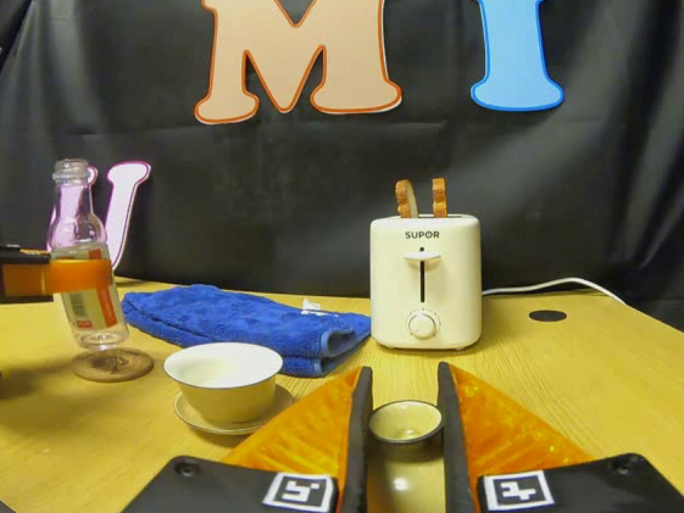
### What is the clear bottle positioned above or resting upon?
The clear bottle is over a round brown coaster on the table.

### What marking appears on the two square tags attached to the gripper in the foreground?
Each square tag bears a black-and-white, blocky pattern resembling a fiducial marker.

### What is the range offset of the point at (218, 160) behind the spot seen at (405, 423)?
23.1in

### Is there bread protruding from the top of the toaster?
Yes, bread is protruding from the top of the toaster.

